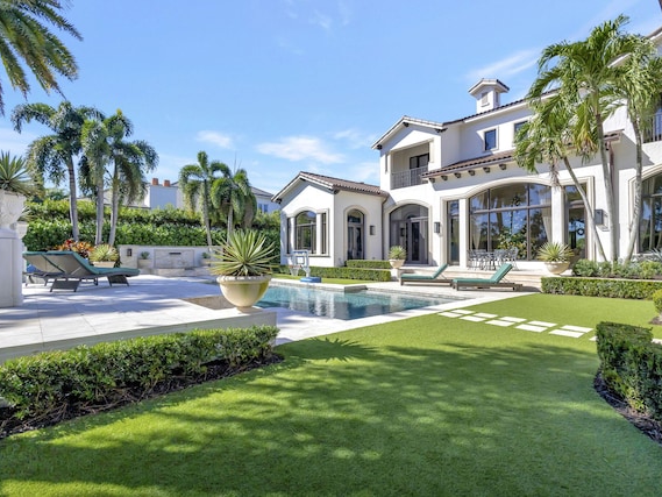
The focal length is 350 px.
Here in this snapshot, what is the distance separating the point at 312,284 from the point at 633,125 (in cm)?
1402

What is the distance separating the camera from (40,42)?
9271 millimetres

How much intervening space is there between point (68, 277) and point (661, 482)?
43.3ft

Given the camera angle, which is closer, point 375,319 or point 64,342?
point 64,342

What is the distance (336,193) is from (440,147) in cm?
677

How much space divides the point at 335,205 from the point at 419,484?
2010cm

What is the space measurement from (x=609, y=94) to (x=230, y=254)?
13.3 metres

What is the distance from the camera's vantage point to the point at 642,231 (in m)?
13.7

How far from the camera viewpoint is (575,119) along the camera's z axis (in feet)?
43.9

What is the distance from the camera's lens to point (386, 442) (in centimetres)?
294

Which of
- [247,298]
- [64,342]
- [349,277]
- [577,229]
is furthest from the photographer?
[349,277]

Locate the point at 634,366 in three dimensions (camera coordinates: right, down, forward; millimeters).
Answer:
(3018, 1166, 3398)

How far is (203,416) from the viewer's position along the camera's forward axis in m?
3.52

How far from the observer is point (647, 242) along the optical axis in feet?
44.5

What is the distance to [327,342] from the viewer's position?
6.25m

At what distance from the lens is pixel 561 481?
95.1 inches

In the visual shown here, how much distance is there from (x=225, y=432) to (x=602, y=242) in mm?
16169

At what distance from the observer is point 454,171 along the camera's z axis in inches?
741

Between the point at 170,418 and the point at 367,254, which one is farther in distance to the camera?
the point at 367,254

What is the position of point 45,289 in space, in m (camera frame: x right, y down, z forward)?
(-9.16, 1.31, 11.84)

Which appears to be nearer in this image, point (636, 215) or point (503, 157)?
point (636, 215)

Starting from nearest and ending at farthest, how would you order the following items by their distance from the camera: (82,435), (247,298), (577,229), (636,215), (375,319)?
(82,435) < (247,298) < (375,319) < (636,215) < (577,229)

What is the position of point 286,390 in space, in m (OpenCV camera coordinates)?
(-0.51, 1.64, 4.14)
